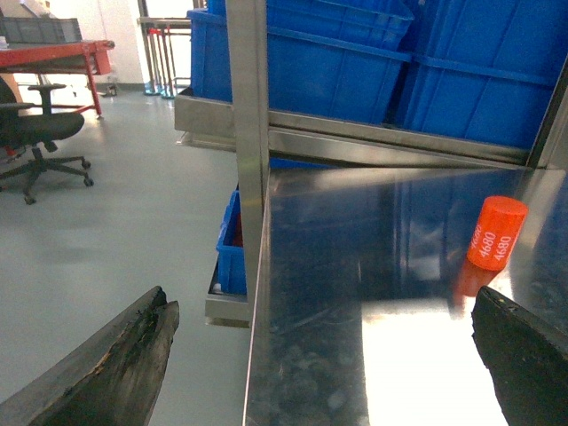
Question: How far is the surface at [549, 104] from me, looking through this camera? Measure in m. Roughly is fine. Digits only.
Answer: 0.71

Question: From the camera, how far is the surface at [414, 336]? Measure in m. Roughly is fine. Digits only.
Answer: 0.35

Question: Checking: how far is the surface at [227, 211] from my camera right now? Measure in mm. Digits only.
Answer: 1129

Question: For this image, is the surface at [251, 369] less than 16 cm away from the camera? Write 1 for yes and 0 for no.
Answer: 0

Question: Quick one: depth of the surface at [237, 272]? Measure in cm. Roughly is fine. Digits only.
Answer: 99

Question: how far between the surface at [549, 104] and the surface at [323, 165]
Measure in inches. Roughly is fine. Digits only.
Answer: 18

